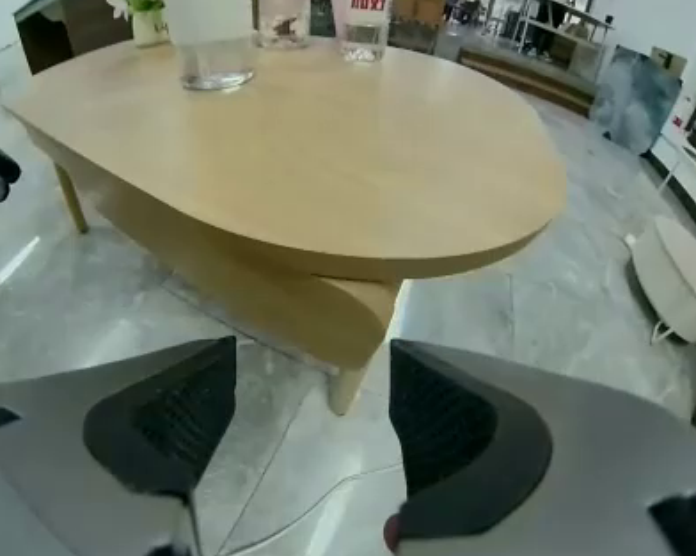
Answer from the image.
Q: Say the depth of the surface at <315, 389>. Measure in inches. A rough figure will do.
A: Approx. 19 inches.
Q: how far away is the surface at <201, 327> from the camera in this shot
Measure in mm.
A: Approx. 513 millimetres.
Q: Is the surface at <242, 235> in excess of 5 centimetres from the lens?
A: Yes.
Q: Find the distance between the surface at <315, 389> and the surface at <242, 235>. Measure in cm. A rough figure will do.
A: Approx. 45 centimetres.
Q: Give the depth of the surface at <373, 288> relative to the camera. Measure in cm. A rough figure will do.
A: Approx. 12 centimetres.
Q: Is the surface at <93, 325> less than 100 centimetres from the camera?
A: Yes.
